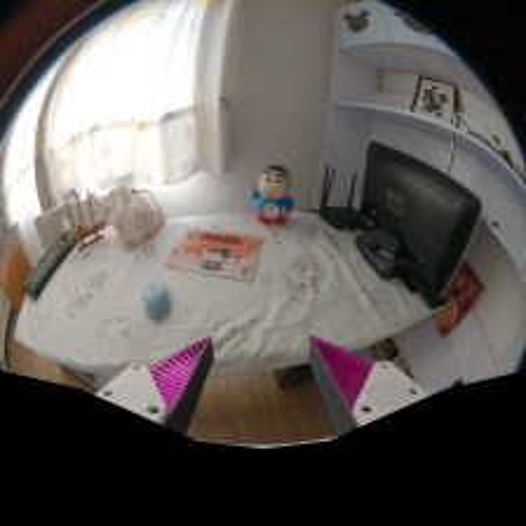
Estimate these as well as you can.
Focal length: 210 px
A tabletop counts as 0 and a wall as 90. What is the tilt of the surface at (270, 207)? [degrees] 89 deg
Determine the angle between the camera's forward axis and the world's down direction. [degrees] 50 deg
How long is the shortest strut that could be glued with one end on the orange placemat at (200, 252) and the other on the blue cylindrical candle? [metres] 0.103 m
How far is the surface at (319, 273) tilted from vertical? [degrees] 90 deg
